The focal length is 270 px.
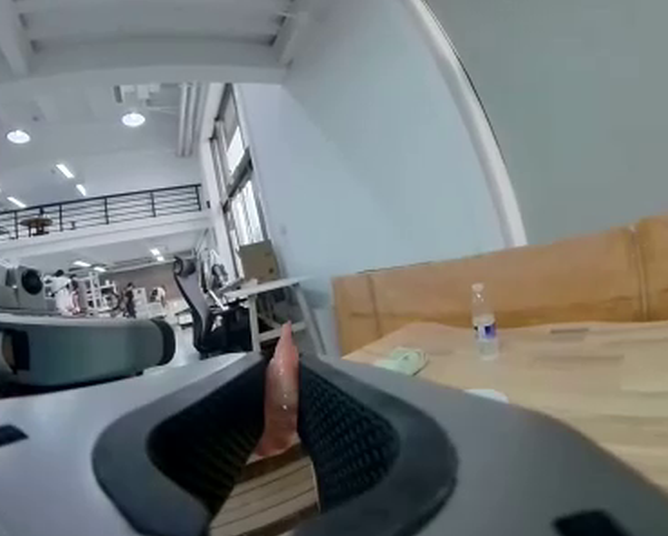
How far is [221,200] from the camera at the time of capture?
231.43 inches

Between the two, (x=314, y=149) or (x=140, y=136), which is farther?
(x=140, y=136)

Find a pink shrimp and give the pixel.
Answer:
[277,401]

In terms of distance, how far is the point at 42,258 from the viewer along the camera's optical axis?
459.3 centimetres

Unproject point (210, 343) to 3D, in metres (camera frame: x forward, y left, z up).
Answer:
(2.024, 0.953, -0.623)

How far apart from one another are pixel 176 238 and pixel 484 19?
283.00 inches

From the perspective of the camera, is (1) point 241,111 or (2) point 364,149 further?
(1) point 241,111

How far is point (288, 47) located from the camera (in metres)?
1.673

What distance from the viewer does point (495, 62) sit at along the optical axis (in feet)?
3.009

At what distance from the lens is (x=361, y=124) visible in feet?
4.762

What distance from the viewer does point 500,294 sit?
3.282ft

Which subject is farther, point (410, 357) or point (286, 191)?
point (286, 191)

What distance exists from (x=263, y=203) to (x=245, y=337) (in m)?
1.650

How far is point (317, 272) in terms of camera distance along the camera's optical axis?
2.263 meters

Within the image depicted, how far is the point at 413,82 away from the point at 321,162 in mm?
927

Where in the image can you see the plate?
(486,393)

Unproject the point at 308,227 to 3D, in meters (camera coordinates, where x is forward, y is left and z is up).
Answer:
(2.256, 0.209, 0.338)

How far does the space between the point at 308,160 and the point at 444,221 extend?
49.16 inches

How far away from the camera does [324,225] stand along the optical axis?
202.2cm
